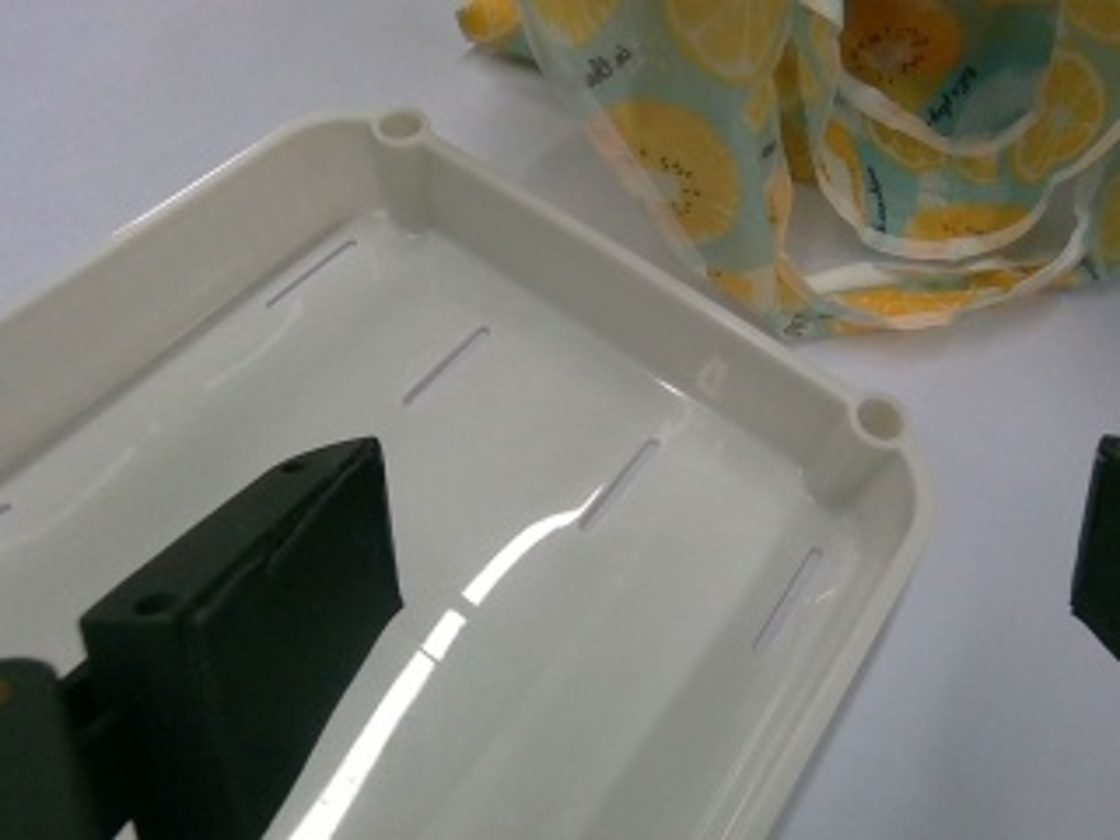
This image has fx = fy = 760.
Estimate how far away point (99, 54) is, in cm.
27.4
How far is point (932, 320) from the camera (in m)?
0.251
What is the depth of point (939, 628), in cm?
20.4
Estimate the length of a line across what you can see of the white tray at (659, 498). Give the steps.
Real size ≈ 21.0 cm
Edges: (2, 323), (841, 693)
Size in the image = sqrt((841 - 2)^2 + (693 - 323)^2) = 917 px
